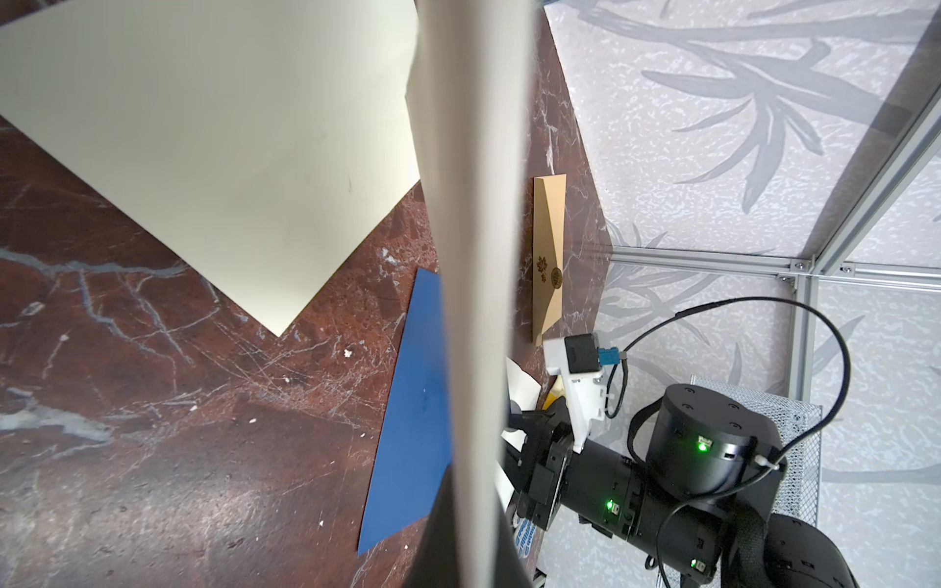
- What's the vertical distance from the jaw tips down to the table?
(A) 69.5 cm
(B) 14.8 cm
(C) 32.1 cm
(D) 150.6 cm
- B
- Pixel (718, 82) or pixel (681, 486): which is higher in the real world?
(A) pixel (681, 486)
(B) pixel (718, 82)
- A
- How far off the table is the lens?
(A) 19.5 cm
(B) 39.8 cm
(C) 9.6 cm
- A
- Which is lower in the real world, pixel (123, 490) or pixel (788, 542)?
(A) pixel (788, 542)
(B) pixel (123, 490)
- B
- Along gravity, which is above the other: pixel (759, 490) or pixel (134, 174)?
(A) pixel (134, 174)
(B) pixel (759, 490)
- B
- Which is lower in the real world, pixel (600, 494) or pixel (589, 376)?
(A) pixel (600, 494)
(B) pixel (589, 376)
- B
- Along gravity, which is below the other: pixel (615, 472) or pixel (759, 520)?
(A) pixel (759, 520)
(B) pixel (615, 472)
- B
